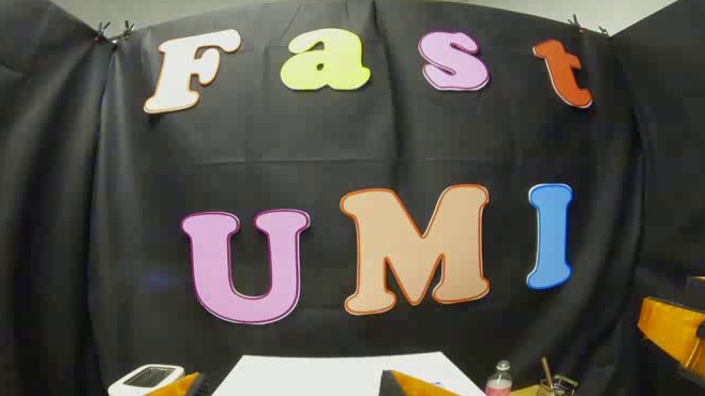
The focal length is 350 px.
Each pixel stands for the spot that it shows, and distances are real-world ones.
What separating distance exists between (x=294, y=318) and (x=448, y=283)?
14.61 inches

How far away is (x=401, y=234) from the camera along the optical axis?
2.517 feet

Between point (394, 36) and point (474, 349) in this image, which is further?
point (394, 36)

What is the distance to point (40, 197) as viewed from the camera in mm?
560

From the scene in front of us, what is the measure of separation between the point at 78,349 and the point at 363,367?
29.05 inches

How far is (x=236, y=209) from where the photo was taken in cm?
78.4

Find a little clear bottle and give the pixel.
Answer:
(499, 385)

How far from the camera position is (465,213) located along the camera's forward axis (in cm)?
78.1

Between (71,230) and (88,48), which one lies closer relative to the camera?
(71,230)

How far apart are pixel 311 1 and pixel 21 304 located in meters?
1.244

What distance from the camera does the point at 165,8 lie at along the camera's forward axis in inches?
45.55

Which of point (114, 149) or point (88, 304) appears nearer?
point (88, 304)

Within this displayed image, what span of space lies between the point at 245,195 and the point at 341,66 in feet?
1.533

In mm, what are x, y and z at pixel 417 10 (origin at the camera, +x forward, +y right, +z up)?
(914, 233, 667)

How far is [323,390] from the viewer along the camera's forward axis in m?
0.448

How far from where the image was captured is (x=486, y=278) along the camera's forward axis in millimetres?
767

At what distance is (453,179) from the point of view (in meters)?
0.802

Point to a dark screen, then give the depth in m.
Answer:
(145, 381), 0.536 m

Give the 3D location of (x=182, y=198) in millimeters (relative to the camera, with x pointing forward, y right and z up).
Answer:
(784, -424, 4)
